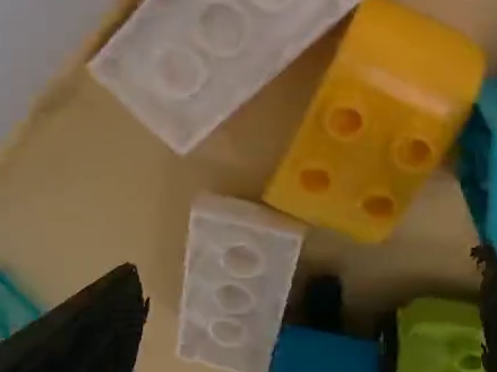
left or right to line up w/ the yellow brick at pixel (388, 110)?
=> From what I can see, right.
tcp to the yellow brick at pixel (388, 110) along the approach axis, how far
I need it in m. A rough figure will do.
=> Approx. 0.02 metres.
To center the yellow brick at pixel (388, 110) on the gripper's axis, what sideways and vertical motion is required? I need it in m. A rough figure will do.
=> Move 0.02 metres to the right and 0.03 metres up.
